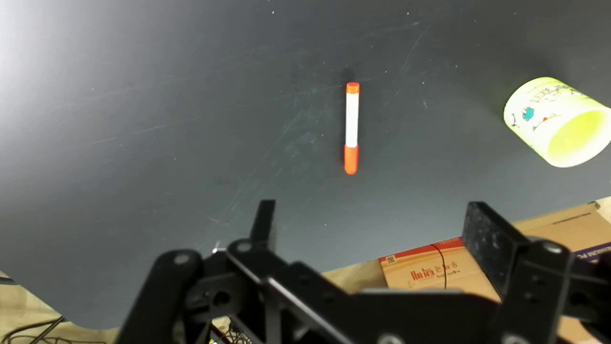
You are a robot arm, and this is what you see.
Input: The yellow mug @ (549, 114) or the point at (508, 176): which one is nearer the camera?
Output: The yellow mug @ (549, 114)
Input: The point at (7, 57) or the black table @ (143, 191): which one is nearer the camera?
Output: The point at (7, 57)
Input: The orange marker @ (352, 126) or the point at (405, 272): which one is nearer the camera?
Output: The orange marker @ (352, 126)
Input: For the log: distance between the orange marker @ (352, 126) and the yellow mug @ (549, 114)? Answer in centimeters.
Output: 24.1 centimeters
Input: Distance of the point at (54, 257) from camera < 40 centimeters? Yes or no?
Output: No
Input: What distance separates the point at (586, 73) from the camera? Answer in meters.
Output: 0.488 meters
